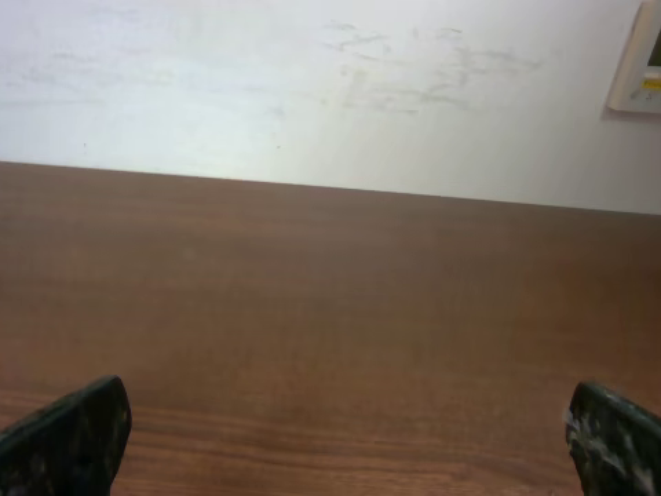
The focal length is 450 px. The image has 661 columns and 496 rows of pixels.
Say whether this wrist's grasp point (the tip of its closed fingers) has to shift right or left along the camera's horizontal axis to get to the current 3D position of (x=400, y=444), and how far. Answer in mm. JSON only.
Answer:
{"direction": "right", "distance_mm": 41}

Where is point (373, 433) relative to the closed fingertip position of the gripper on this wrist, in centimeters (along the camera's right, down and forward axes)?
(2.5, 8.6, 19.5)

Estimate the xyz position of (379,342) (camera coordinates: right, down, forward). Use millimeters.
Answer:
(40, 77, 365)

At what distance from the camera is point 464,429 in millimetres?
296

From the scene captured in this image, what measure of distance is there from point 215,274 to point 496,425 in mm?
278

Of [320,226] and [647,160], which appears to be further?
[647,160]

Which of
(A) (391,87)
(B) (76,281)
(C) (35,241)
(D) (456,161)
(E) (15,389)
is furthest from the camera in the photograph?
(D) (456,161)

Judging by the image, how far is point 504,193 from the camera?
2.046ft

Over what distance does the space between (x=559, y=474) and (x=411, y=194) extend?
420 mm

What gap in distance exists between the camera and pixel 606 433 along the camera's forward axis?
80mm

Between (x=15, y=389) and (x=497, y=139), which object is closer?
(x=15, y=389)

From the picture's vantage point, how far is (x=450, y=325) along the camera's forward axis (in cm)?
38.9

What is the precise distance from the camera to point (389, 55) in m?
0.542

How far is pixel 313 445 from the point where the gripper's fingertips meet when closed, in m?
0.205

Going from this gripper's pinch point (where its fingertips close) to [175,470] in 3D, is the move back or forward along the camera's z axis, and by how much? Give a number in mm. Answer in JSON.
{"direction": "forward", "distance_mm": 166}

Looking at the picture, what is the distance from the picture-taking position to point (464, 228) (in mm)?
554

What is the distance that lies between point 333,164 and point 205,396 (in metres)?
0.387

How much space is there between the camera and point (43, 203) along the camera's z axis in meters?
0.542

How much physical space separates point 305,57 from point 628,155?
0.450 m

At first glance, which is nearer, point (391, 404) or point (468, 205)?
point (391, 404)

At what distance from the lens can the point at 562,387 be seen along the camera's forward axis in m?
0.331

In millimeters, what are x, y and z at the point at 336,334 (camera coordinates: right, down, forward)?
(6, 71, 372)

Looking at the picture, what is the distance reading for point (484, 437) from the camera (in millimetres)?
290

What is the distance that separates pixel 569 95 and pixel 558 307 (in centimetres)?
29.6

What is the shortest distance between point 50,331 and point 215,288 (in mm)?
131

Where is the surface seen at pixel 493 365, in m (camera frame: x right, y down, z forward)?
(0.130, 0.093, 0.349)

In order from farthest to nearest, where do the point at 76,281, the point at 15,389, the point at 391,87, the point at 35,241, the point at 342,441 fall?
the point at 391,87 → the point at 35,241 → the point at 76,281 → the point at 15,389 → the point at 342,441
